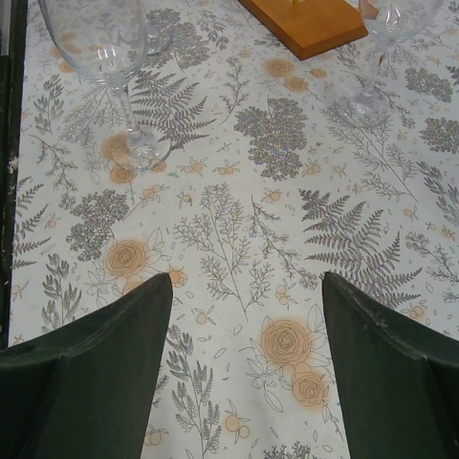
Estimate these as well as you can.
the patterned cloth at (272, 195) L-R distance from jaws:
right 24 mm
remaining TCP advance to the patterned cloth:
208 mm
